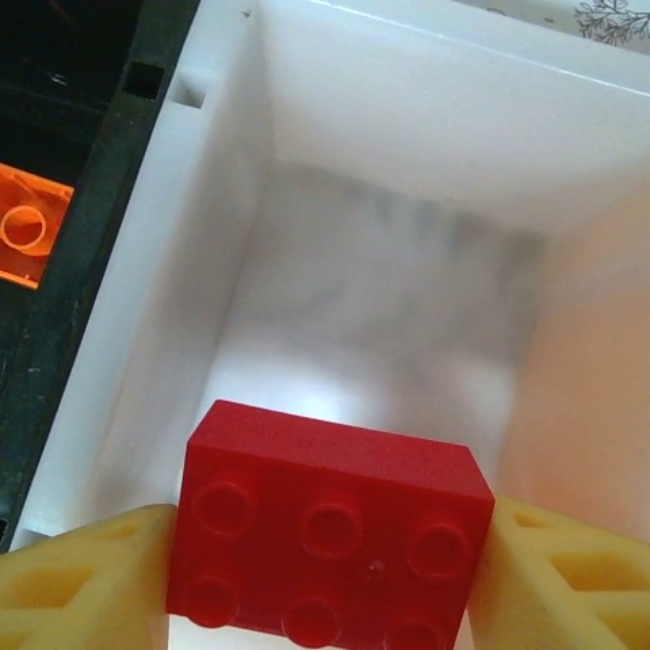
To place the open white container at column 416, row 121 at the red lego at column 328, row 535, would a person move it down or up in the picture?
Down
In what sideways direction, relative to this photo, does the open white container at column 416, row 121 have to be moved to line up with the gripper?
Left
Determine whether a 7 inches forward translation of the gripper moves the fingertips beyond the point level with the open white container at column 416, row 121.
Yes
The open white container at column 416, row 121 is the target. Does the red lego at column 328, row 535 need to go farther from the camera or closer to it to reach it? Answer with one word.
Farther
